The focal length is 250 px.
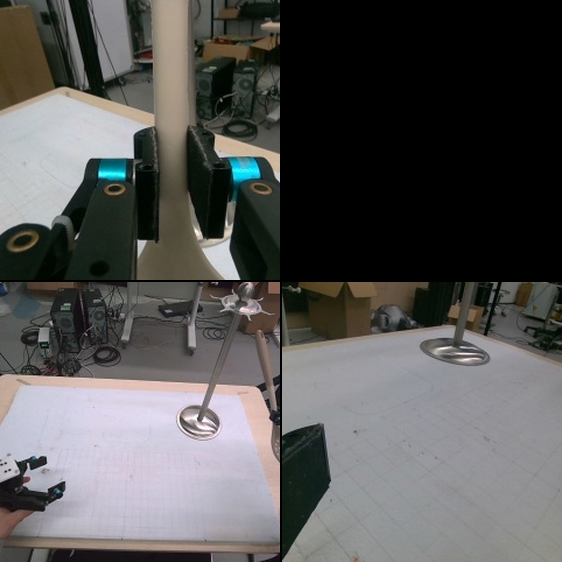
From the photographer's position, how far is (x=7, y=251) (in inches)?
1.99

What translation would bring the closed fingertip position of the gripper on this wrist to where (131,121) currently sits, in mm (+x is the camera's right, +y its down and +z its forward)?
(-32, -49, 489)

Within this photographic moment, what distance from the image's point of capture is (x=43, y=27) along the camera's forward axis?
229.1 cm

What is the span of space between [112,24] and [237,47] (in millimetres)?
1223

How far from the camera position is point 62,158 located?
51.3 centimetres

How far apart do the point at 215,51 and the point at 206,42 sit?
0.646 ft

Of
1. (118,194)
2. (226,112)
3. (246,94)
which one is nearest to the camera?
(118,194)

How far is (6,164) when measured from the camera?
522mm

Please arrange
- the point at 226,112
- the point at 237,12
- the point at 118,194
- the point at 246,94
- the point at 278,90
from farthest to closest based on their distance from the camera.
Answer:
the point at 237,12 > the point at 278,90 > the point at 226,112 > the point at 246,94 > the point at 118,194

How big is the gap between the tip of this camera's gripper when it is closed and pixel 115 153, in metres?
0.394

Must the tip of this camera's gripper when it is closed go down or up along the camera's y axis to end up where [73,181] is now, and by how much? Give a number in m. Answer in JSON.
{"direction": "down", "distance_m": 0.066}

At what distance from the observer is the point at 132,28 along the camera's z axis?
3.005m

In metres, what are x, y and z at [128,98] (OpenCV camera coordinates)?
(-0.105, -0.399, 2.449)

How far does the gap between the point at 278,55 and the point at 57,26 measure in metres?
2.212

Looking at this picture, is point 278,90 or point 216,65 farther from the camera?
point 278,90

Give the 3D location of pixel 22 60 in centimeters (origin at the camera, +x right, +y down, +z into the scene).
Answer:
(-91.3, -62.4, 198.9)

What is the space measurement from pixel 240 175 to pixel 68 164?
1.469 feet

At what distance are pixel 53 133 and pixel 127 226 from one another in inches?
23.27

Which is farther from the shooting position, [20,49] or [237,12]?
[237,12]

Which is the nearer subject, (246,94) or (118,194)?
(118,194)

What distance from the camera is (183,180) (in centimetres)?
10.4

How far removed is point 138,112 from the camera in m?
0.674

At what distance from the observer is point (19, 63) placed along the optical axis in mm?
1979

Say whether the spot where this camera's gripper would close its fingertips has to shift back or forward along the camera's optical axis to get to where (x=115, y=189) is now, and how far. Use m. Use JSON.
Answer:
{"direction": "back", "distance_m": 0.043}

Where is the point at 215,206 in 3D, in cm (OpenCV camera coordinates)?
(2.3, 2.0, 7.6)

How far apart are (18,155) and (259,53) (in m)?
2.453

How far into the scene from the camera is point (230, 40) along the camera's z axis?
2700mm
